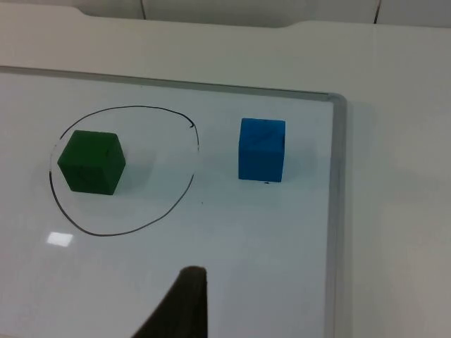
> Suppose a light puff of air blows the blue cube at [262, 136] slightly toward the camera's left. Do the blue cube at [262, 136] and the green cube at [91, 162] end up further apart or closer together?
Closer together
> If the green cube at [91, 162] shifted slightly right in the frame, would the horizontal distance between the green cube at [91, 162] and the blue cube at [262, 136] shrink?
Yes
